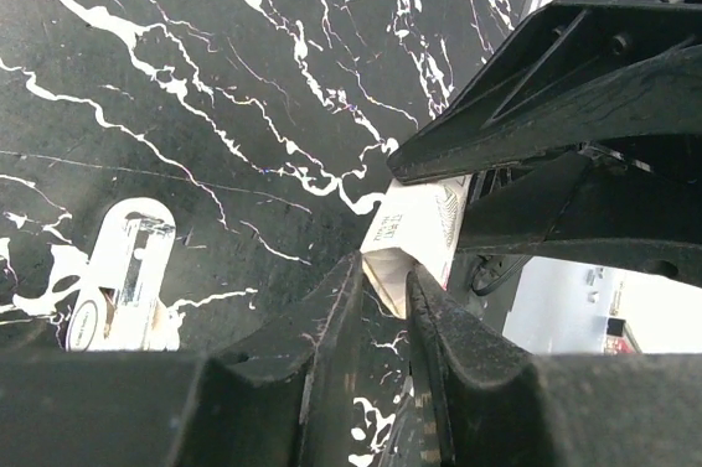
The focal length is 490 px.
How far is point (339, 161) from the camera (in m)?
0.30
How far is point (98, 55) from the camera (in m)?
0.19
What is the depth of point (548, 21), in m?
0.16
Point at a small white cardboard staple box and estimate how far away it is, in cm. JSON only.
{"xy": [414, 228], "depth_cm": 14.8}
